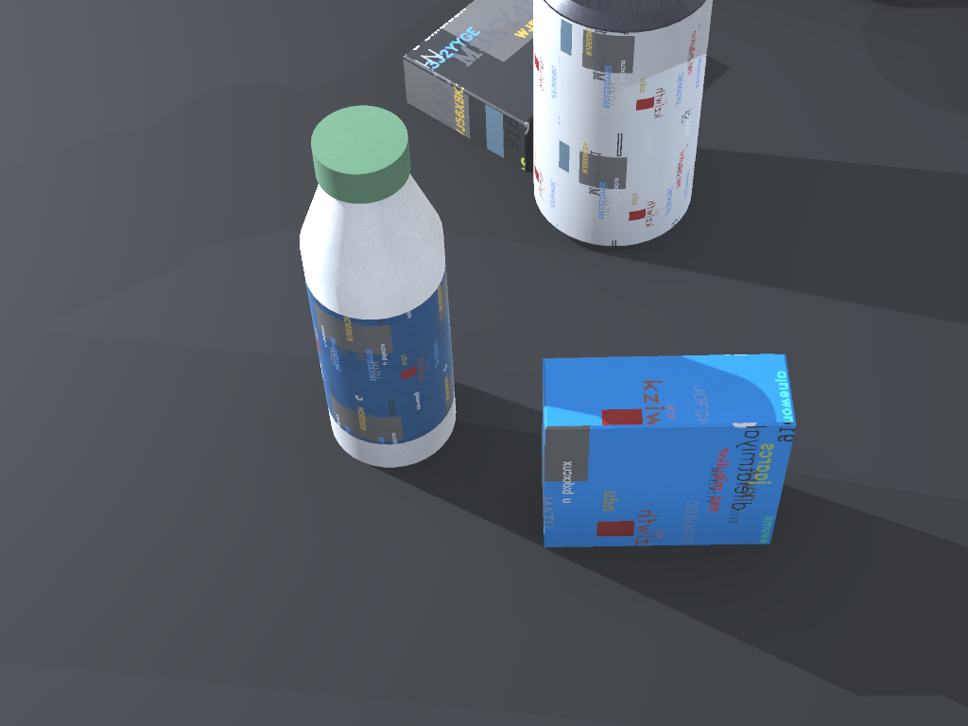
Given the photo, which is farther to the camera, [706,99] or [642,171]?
[706,99]

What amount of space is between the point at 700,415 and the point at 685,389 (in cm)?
1.1

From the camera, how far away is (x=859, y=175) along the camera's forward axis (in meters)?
0.68

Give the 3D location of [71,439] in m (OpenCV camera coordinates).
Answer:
(-0.156, 0.029, 0.605)

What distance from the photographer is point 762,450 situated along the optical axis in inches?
20.53

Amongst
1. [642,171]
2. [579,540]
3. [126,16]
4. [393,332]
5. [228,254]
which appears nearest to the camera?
[393,332]

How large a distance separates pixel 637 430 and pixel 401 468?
0.12 meters

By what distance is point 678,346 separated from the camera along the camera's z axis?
62.4 centimetres

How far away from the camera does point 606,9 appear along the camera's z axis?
562 mm

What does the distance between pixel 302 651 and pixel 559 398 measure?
12.7cm

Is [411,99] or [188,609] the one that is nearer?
[188,609]

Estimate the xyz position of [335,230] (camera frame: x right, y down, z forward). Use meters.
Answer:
(-0.047, -0.042, 0.504)

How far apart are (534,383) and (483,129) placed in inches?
5.11

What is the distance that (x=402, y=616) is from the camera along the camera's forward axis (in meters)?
0.56

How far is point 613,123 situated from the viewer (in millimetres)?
596

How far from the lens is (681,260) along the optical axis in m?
0.65

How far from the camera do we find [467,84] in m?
0.68
